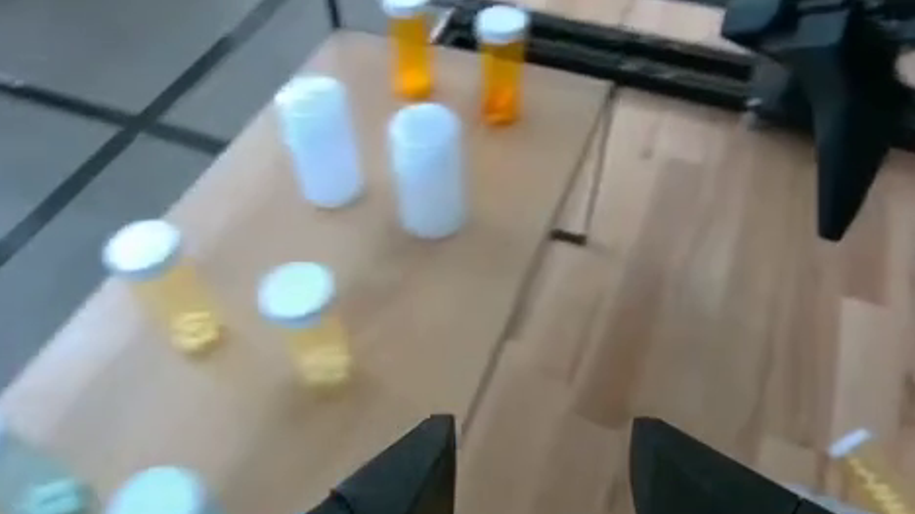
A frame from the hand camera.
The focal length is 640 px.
Moving from the round cap at pixel (155,507) to the white bottle at pixel (311,100), does the horizontal pixel coordinate increase?
=> yes
Someone told to hand over the right one of the white bottle at pixel (311,100) and the round cap at pixel (155,507), as seen in this photo, gives the white bottle at pixel (311,100). Was that wrong?
=> no
